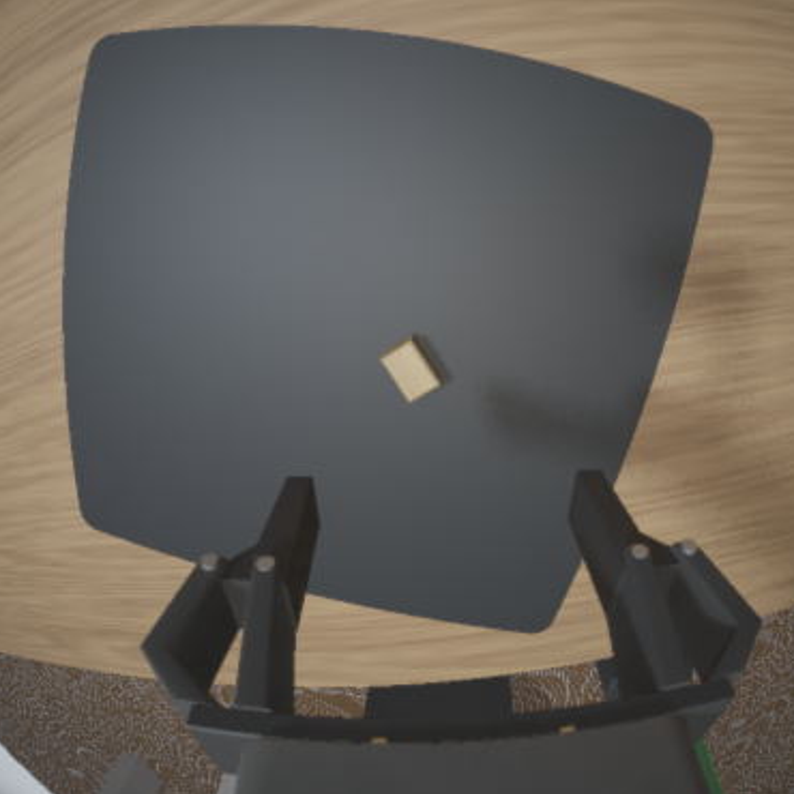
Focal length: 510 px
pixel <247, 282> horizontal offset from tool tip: 11.4 centimeters left
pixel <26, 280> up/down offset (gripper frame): 4.7 centimeters up
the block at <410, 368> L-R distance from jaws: 1.1 centimeters left
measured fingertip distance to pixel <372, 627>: 29.0 centimeters
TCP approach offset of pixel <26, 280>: 19.7 centimeters
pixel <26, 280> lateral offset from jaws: 31.3 centimeters left
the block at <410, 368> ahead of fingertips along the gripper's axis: 14.4 centimeters
